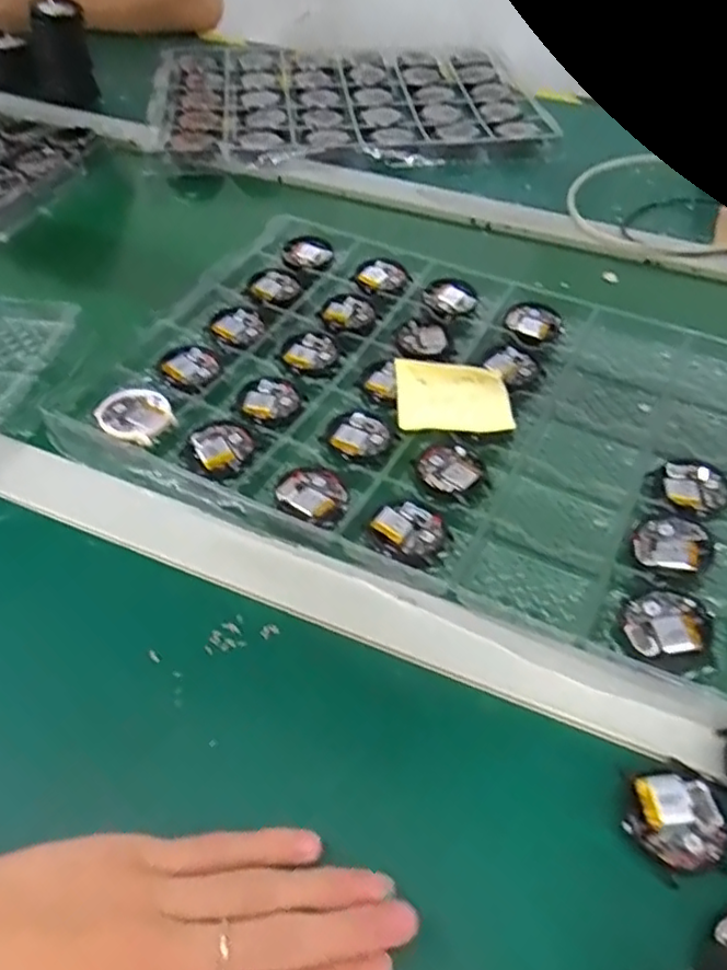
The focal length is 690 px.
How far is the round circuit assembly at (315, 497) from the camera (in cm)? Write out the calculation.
Endpoints: (274, 496), (349, 496)
Real size ≈ 4.5 cm
Size in pixels = 349 - 274 = 75 px
Distance from the camera = focal length × real size / size in pixels = 690 × 4.5 / 75 = 41.4 cm
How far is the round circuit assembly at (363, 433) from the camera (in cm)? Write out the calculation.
Endpoints: (326, 437), (391, 437)
Real size ≈ 4.3 cm
Size in pixels = 391 - 326 = 65 px
Distance from the camera = focal length × real size / size in pixels = 690 × 4.3 / 65 = 45.6 cm
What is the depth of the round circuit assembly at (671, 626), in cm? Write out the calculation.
Endpoints: (619, 626), (712, 626)
Real size ≈ 4.8 cm
Size in pixels = 712 - 619 = 93 px
Distance from the camera = focal length × real size / size in pixels = 690 × 4.8 / 93 = 35.6 cm
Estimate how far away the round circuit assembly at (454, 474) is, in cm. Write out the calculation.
Endpoints: (415, 471), (484, 471)
Real size ≈ 4.4 cm
Size in pixels = 484 - 415 = 69 px
Distance from the camera = focal length × real size / size in pixels = 690 × 4.4 / 69 = 44.0 cm
